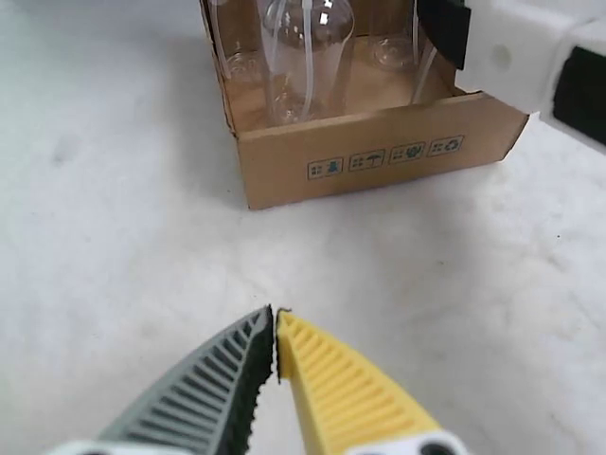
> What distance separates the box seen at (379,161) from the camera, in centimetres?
24.2 centimetres.
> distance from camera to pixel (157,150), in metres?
0.290 metres.
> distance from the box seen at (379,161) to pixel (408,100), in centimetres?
10.3 centimetres.
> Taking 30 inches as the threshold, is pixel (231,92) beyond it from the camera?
No.
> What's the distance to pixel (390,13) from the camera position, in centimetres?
34.9 centimetres.
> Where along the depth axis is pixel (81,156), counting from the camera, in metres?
0.293 metres.
